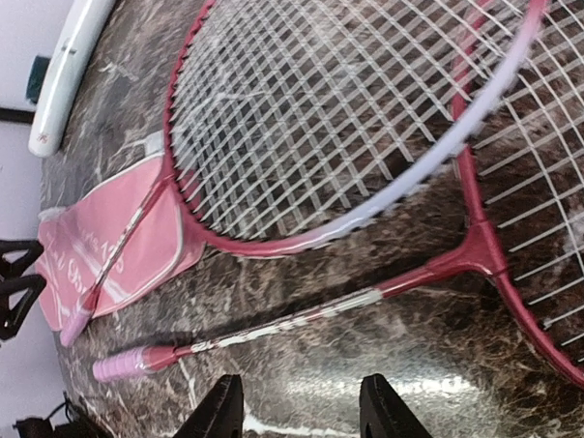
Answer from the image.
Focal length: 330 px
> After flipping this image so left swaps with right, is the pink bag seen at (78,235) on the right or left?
Right
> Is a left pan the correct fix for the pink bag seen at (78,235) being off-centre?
Yes
